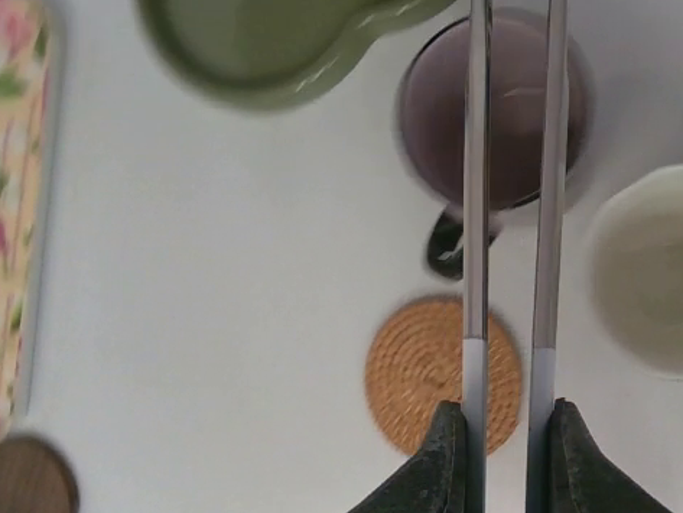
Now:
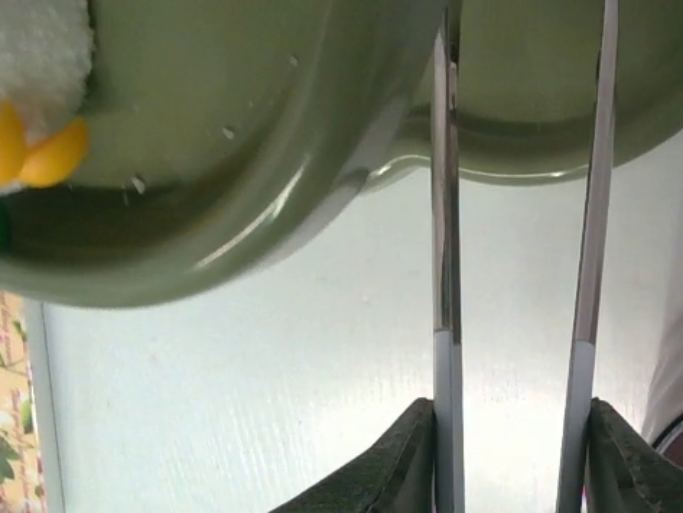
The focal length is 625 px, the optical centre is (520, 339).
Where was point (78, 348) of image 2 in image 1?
[67, 247]
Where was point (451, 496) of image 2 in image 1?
on the gripper
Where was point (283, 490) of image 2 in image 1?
[210, 330]
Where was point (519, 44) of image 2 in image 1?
out of view
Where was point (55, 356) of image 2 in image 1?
[48, 258]
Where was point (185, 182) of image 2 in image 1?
out of view
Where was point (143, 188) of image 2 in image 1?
out of view
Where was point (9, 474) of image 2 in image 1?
out of view
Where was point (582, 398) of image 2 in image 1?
on the gripper
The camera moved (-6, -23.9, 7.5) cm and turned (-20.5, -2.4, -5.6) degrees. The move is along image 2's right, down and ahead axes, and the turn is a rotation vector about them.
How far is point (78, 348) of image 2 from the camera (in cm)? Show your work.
In image 1: (67, 247)
Lens distortion: too large to triangulate
Depth by eye: about 30.1 cm
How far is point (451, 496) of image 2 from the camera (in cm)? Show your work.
In image 1: it moves with the camera, so can't triangulate
Depth by eye: about 12.8 cm
